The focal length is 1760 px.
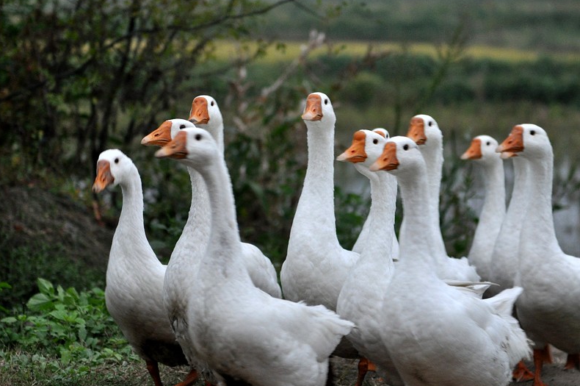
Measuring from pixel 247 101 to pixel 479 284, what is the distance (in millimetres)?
8924

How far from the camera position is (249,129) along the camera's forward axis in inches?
685

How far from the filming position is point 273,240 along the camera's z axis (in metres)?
15.4

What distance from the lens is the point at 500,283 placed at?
11.3m

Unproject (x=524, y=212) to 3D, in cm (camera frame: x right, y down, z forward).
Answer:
(157, 13, 1176)

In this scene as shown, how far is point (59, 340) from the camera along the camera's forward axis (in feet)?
35.4

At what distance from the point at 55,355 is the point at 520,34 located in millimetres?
38056

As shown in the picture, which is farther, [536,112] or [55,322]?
[536,112]

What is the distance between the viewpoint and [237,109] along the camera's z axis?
694 inches

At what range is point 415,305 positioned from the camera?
814 cm

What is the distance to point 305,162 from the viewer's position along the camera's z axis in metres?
18.0

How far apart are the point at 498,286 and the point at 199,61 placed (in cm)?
596

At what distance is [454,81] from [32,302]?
26.6 meters

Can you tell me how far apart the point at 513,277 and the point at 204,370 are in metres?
3.39

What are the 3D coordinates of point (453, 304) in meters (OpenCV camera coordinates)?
(0.77, 0.52, 8.25)

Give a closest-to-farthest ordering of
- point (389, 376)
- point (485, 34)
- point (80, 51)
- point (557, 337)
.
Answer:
point (389, 376), point (557, 337), point (80, 51), point (485, 34)

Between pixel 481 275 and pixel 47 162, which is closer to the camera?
pixel 481 275

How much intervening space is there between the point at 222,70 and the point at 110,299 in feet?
26.3

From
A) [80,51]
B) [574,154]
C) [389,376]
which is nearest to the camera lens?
[389,376]

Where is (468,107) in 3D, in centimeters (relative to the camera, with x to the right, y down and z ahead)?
(345, -164, 3387)

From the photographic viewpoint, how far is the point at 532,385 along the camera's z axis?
1145 centimetres

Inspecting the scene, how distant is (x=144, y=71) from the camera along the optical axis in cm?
1616

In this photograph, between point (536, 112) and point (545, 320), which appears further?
point (536, 112)
